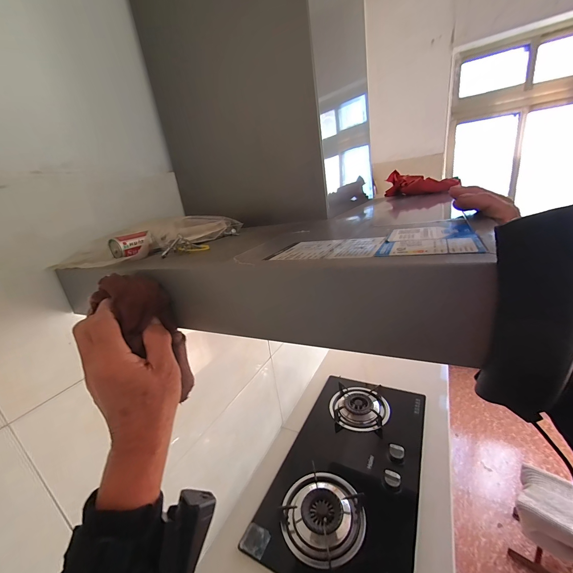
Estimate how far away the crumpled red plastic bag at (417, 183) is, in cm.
67.7
